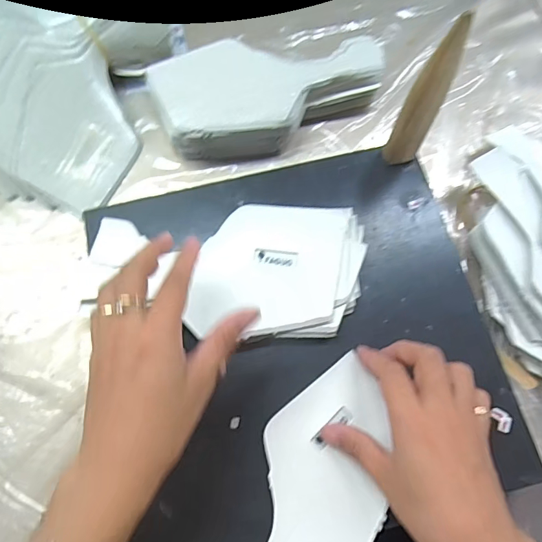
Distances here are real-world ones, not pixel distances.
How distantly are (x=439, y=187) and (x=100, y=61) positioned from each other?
1.120 ft

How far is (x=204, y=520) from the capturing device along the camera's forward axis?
12.08 inches

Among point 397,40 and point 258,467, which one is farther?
point 397,40

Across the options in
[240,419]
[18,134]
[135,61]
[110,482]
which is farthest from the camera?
[135,61]

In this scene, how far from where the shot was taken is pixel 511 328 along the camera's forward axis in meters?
0.356

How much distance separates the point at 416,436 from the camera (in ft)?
0.884

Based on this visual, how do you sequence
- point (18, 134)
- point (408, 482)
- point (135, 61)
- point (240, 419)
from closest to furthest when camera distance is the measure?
point (408, 482), point (240, 419), point (18, 134), point (135, 61)

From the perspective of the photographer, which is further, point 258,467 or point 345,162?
point 345,162

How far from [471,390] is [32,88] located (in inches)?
16.89

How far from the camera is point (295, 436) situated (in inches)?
12.66

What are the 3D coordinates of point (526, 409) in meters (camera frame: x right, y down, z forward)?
(0.208, 0.113, 0.356)

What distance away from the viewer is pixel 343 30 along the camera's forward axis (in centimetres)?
47.1

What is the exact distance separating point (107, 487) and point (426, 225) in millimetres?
309

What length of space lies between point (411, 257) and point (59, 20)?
38.3 cm

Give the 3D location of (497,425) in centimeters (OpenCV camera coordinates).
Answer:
(17.1, 11.7, 33.0)

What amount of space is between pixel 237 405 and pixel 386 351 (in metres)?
0.119

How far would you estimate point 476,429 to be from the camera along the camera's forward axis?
289 mm

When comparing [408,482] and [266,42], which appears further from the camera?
[266,42]

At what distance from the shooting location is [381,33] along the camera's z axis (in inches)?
18.56

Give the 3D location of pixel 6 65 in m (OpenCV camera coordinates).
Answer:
(-0.227, -0.177, 0.375)

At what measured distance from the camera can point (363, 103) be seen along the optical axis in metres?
0.440

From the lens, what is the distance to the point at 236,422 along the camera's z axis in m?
0.327

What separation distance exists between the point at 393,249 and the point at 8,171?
0.346 m
